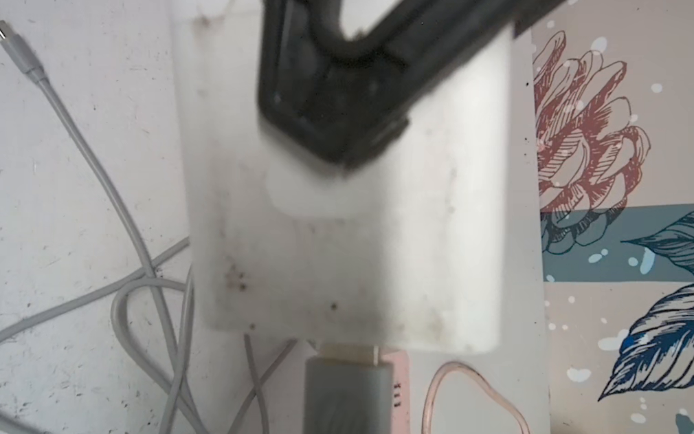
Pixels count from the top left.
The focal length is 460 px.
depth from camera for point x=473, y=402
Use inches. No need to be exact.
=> 18 inches
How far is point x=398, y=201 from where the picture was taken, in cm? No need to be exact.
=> 7 centimeters
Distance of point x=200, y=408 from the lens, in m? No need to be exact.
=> 0.27 meters
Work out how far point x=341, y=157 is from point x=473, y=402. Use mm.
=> 460 millimeters
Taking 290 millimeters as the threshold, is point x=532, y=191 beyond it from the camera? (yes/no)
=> Yes
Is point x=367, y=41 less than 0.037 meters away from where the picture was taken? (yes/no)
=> No
